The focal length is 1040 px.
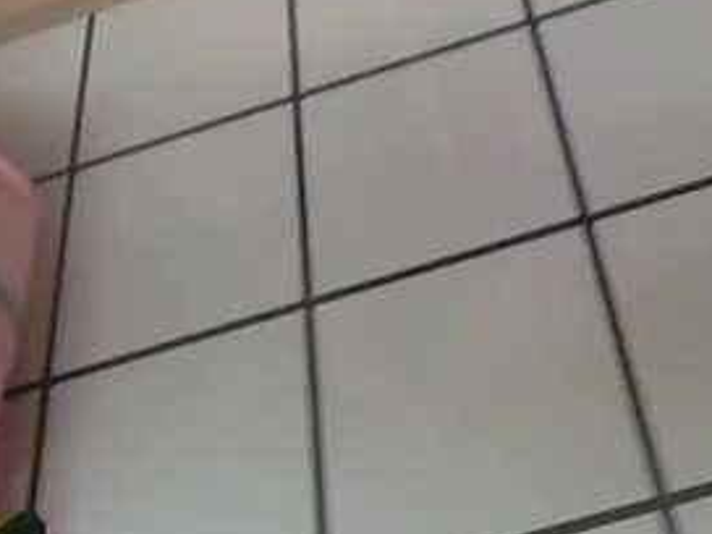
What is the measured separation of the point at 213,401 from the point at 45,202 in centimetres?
13.7

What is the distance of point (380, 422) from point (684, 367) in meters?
0.10

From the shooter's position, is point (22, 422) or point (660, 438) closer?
point (660, 438)

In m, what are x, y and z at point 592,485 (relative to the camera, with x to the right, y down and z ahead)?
(0.068, 0.062, 0.293)

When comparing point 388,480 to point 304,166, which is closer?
point 388,480

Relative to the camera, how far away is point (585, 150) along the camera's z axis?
356 millimetres

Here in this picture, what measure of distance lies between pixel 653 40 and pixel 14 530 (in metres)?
0.33

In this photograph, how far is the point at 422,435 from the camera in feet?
1.06

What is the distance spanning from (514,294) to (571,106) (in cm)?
8.0

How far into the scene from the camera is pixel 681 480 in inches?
11.15

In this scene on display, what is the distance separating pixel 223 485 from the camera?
34.1 centimetres

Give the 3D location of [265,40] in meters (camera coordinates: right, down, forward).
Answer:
(-0.038, -0.098, 0.453)

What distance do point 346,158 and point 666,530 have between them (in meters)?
0.19

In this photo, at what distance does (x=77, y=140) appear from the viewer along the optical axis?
46.4 centimetres

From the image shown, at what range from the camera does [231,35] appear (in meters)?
0.46

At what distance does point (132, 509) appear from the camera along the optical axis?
1.147 feet

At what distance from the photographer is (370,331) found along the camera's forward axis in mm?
351

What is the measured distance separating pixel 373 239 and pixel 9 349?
12.5 cm

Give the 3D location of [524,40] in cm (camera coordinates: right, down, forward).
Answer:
(6.6, -8.9, 39.6)

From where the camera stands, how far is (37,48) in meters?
0.51
